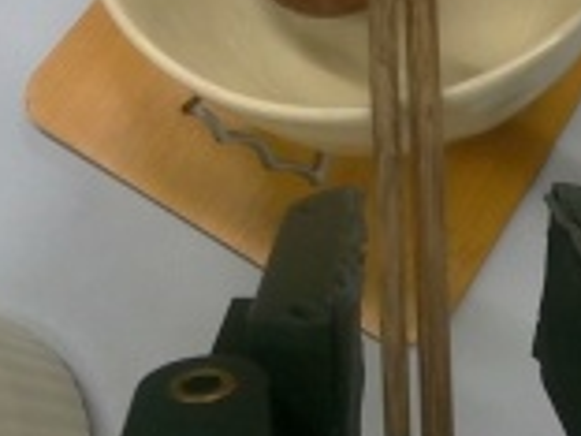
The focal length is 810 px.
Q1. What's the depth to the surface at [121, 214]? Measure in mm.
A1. 228mm

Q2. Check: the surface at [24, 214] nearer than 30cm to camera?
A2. yes

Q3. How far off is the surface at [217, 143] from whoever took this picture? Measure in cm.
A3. 22.2cm

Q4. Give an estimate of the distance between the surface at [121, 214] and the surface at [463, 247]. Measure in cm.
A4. 9.4cm

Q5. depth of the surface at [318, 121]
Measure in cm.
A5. 14.6cm

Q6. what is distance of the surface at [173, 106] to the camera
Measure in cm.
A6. 22.9cm

